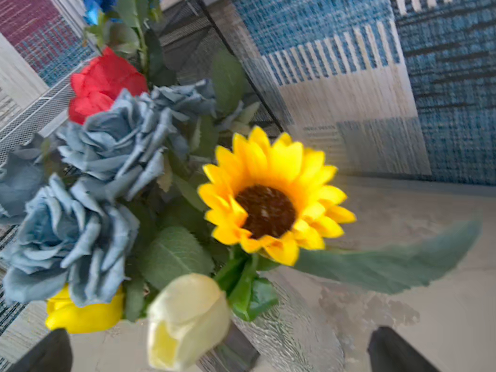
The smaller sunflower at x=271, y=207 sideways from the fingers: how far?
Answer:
Right by 25 mm.
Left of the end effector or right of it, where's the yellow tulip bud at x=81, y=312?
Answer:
Left.
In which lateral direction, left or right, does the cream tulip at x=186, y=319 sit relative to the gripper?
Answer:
Left.
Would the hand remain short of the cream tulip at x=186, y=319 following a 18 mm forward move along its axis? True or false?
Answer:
True.
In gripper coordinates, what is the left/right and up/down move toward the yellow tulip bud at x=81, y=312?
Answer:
Left by 86 mm, then down by 71 mm.
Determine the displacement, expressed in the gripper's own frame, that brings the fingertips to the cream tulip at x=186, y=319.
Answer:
Left by 15 mm, then down by 26 mm, then forward by 32 mm.
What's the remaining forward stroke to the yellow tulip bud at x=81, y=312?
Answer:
73 mm.
